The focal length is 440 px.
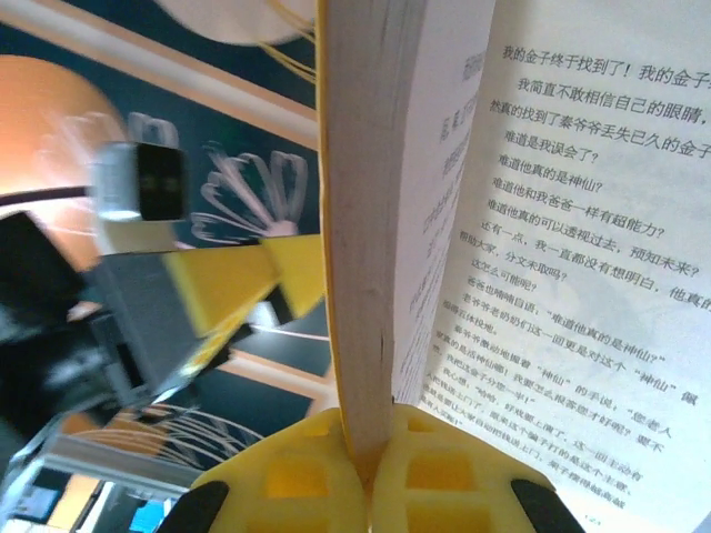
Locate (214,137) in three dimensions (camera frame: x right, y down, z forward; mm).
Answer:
(-163, -156, 507)

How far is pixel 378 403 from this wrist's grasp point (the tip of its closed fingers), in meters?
0.022

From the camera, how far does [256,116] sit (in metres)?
0.499

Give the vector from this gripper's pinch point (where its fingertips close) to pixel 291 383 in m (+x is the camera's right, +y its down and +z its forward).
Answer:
(-0.097, 0.133, 0.561)

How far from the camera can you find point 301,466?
2.80 inches

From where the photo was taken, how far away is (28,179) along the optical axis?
1.685 feet

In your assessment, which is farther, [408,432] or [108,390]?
[108,390]

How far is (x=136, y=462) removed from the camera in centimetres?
69.2

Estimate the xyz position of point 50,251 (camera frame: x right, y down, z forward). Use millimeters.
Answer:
(-179, -12, 255)

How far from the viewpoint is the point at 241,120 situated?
0.501 metres

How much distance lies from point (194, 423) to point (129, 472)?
12.7 centimetres

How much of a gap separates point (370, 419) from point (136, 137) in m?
0.530

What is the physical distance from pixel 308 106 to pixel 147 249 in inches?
12.10

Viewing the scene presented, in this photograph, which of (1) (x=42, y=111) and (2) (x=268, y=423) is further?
(2) (x=268, y=423)

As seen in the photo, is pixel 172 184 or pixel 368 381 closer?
pixel 368 381

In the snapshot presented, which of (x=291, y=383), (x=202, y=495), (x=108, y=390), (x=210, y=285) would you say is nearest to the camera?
(x=202, y=495)

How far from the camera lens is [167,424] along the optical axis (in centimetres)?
68.3

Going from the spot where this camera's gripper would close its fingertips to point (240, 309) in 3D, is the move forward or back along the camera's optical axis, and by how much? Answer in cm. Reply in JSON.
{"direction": "forward", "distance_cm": 7.6}

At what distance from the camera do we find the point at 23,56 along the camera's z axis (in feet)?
1.536

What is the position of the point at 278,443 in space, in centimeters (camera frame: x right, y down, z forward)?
(-1.3, 2.9, 7.5)

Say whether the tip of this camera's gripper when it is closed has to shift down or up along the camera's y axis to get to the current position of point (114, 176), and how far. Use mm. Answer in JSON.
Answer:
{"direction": "up", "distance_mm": 86}

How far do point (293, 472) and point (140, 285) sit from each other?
0.122 meters

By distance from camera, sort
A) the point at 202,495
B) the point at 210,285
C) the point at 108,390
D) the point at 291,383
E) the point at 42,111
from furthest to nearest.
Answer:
the point at 291,383
the point at 42,111
the point at 108,390
the point at 210,285
the point at 202,495

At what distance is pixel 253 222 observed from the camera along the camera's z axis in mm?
550

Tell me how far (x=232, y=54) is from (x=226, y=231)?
0.204m

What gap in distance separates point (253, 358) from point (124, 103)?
0.364 m

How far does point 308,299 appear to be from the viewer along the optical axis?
28.5 cm
